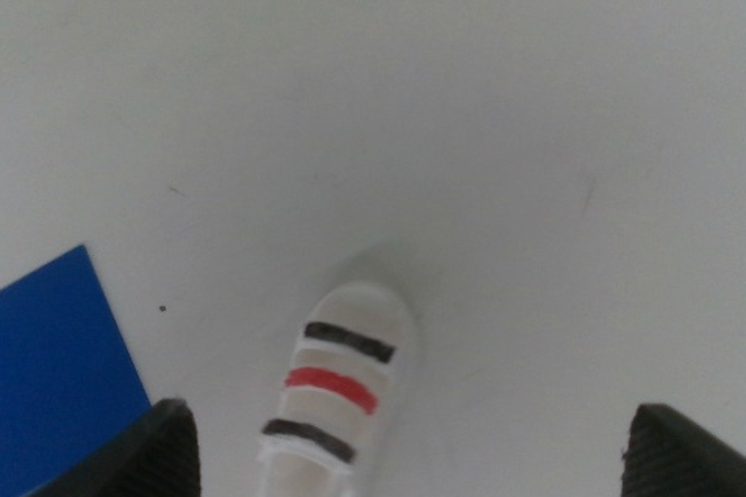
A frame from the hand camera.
Q1. How far apart are the jaw tips and the shoe seen at (327, 404) in cm? Round it. Format: JSON
A1. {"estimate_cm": 17}

